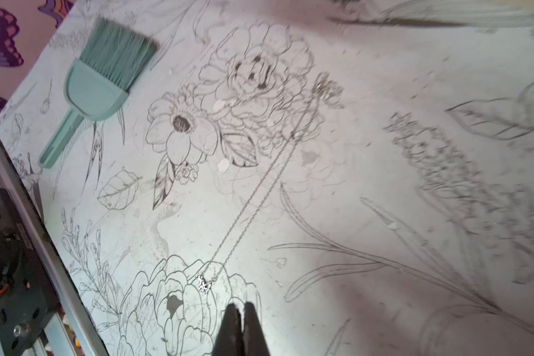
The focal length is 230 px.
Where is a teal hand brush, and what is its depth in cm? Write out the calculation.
Location: (116, 55)
Opposite edges: (53, 165), (129, 29)
Size in the image = sqrt((129 - 53)^2 + (165 - 29)^2) = 156 px
True size ≈ 18.2 cm
Depth = focal length * true size / size in the image = 230 * 18.2 / 156 = 26.8 cm
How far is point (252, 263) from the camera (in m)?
0.173
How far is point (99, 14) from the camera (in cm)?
33.4
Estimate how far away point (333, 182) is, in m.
0.166
